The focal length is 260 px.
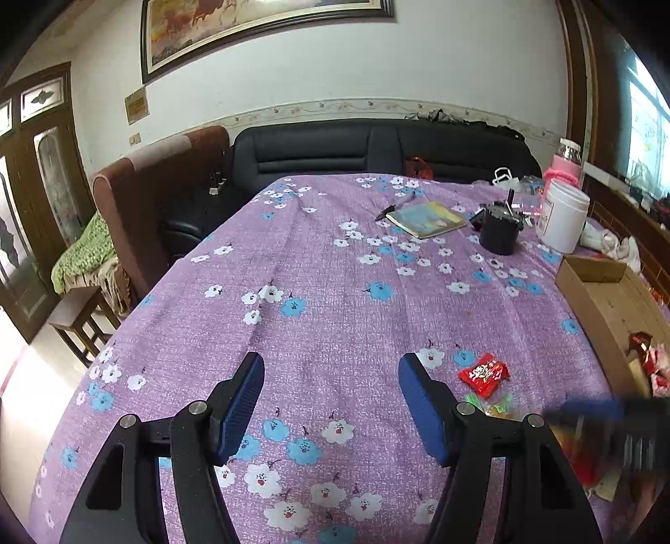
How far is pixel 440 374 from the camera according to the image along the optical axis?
7.07 inches

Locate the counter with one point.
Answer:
(318,293)

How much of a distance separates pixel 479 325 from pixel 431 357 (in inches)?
2.50

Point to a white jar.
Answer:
[561, 219]

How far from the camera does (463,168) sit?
1136mm

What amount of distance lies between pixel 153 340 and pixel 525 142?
194.4cm

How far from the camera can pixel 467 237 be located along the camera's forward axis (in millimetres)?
335

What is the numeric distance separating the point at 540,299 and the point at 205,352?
0.354 m

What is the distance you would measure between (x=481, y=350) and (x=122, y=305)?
5.027ft

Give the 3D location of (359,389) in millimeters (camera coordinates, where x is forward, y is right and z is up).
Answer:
(178, 20, -74)

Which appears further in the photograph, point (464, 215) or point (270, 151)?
point (270, 151)

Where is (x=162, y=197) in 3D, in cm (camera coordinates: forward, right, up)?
(101.9, -83.7, 45.3)

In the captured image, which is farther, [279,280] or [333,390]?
[279,280]

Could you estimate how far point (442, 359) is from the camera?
190 millimetres

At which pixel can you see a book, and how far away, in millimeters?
(425, 219), 368 millimeters

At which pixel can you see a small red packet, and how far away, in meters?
[484, 373], 0.164 meters

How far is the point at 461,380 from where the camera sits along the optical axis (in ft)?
0.565

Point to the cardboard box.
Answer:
(603, 293)

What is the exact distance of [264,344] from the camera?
212 millimetres

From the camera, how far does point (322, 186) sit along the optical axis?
0.515m

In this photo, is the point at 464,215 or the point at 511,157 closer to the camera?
the point at 464,215

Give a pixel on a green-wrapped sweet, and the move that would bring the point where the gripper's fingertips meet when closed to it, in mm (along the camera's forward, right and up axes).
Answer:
(492,405), offset (20, 121, -53)

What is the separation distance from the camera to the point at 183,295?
26.1 centimetres
